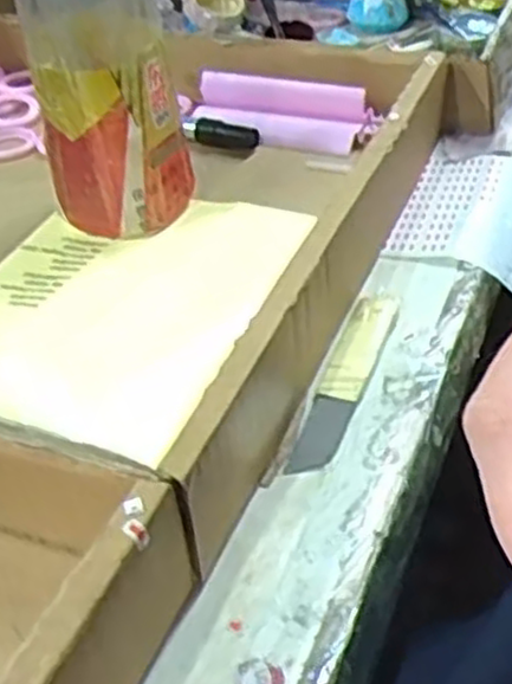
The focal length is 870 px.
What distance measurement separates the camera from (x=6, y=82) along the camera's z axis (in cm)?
60.5

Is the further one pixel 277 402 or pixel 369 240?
pixel 369 240

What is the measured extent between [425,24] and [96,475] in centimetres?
50.4

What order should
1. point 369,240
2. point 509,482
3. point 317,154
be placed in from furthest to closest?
1. point 317,154
2. point 369,240
3. point 509,482

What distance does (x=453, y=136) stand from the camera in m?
0.525

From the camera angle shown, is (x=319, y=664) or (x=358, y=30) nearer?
(x=319, y=664)

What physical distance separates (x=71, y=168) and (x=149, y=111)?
5.0cm

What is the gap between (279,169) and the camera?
51.0 cm

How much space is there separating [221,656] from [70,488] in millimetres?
74

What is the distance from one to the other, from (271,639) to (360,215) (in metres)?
0.194

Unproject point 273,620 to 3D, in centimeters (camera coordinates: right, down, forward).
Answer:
(0.6, 9.3, 30.1)

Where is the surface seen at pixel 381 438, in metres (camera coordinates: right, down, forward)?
(0.052, 0.039, 0.358)

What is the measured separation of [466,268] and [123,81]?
19.3 centimetres

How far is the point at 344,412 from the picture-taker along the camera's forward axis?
14.45 inches

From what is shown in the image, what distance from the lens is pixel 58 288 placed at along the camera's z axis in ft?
1.406

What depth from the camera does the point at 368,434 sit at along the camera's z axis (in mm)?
359

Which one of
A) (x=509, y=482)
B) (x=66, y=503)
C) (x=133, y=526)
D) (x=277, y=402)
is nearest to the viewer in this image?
(x=509, y=482)

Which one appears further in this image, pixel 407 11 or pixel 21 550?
pixel 407 11

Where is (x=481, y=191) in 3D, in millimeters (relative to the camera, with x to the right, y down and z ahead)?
(128, -85, 477)

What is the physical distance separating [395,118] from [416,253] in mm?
72

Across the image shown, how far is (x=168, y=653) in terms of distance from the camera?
29.6cm

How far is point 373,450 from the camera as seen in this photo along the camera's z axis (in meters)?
0.354

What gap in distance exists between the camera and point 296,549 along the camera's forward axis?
0.322 metres
